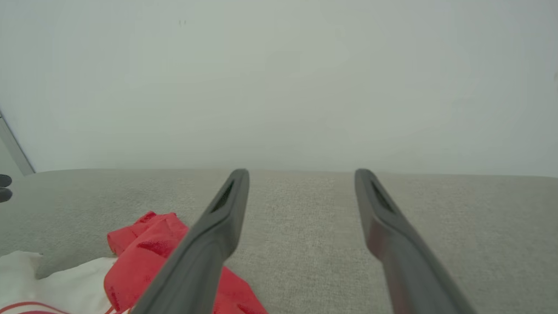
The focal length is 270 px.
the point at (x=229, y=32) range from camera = 53.8 centimetres
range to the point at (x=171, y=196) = 39.6 centimetres
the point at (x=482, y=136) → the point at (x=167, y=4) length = 67.8 centimetres
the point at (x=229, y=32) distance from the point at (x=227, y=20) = 2.1 centimetres
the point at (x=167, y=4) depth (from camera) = 54.9 centimetres
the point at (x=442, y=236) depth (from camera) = 25.8 centimetres
